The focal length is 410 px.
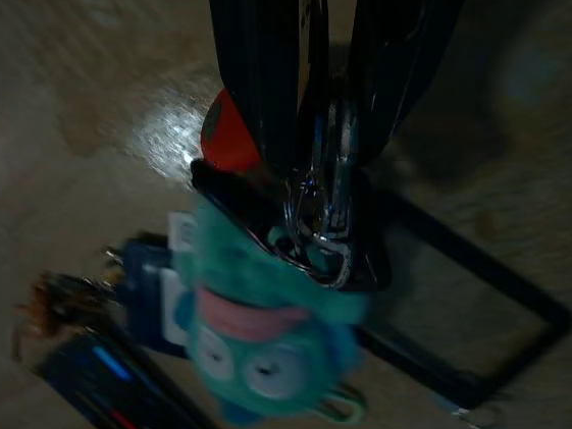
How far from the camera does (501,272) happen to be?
0.581 feet

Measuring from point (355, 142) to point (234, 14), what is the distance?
0.033m

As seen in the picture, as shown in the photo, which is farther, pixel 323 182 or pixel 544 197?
pixel 544 197

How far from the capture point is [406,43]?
0.068 m

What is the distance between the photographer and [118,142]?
193 mm

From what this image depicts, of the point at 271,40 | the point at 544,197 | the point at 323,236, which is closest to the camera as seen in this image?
the point at 271,40

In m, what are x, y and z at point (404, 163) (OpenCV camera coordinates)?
(0.048, -0.021, 0.168)

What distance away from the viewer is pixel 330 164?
0.281 ft

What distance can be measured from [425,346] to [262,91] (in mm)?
165

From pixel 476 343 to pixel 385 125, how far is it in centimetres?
15.2

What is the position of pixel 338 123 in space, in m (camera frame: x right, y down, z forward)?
(0.010, -0.018, 0.081)

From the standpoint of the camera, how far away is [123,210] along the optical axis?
20.4 cm

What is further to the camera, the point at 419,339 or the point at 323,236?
the point at 419,339

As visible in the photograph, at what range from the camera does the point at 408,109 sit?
0.078 metres

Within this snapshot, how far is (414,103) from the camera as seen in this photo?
77 mm

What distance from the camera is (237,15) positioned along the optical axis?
65mm

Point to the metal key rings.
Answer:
[325, 205]

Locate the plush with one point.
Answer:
(258, 331)
